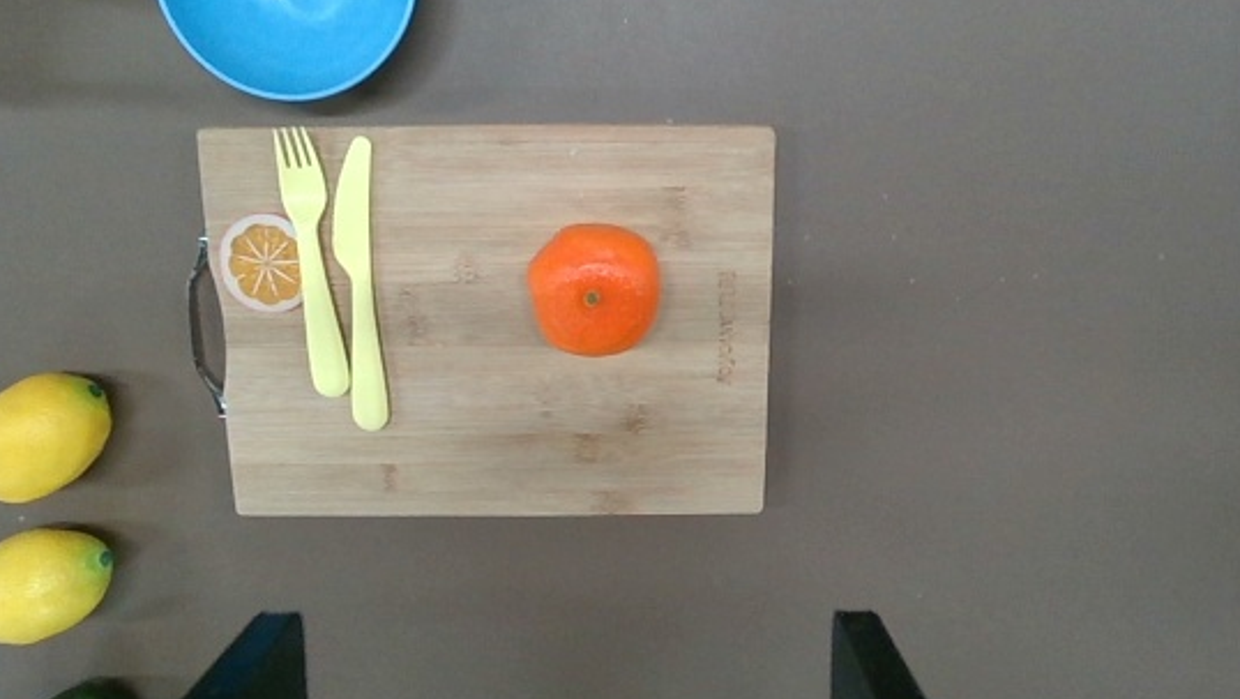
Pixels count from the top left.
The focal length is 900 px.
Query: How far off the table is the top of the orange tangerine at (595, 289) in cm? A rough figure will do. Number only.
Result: 7
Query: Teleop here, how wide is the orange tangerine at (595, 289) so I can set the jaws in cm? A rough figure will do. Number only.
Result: 7
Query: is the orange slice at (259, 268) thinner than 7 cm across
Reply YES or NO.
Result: YES
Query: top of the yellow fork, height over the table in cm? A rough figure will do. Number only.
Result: 2
